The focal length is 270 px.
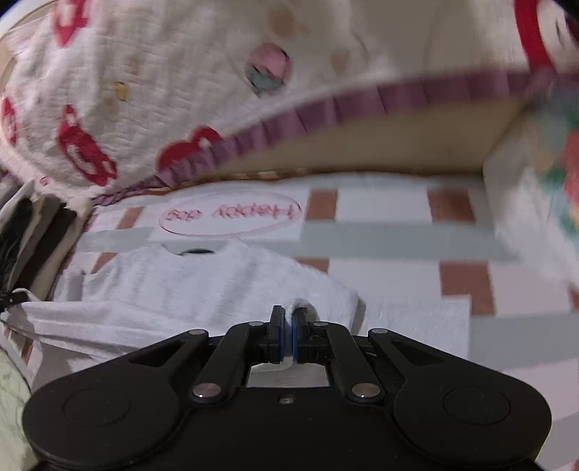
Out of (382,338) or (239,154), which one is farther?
(239,154)

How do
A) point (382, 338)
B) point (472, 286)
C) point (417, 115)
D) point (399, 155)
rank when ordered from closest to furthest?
1. point (382, 338)
2. point (472, 286)
3. point (417, 115)
4. point (399, 155)

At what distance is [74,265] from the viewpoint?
19.35 inches

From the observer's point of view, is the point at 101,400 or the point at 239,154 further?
the point at 239,154

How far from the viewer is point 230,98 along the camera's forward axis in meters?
0.35

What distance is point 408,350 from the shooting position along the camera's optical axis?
0.08 metres

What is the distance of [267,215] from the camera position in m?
0.40

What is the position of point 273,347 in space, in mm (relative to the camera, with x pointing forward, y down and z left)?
(95, 35, 4)

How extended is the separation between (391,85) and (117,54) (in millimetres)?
437

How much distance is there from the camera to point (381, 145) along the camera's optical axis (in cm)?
36.0

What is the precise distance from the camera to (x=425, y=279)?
0.895 ft

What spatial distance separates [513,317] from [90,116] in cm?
77.4

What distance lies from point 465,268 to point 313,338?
0.844ft

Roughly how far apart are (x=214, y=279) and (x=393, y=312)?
0.22 meters

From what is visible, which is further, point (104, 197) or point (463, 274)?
point (104, 197)

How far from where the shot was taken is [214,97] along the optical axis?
35.9 centimetres

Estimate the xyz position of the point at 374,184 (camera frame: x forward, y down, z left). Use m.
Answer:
(0.383, -0.100, -0.134)

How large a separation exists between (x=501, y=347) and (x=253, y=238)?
34.2 centimetres

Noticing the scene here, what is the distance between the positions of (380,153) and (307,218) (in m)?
0.15

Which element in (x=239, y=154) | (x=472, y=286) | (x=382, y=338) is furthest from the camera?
(x=239, y=154)

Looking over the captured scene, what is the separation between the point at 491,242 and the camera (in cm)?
27.0

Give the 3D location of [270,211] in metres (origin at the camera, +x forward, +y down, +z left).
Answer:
(0.405, -0.059, 0.023)

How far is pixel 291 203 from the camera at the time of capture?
403 mm
